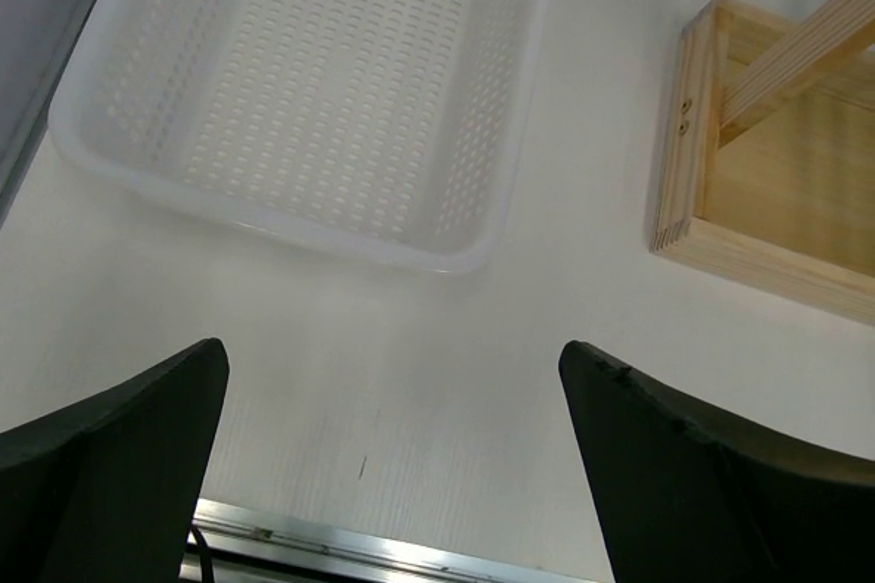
**Question:** In a straight line, how far is the white basket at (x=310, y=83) from the fingertips?
Options: 360 mm | 552 mm
**Answer:** 360 mm

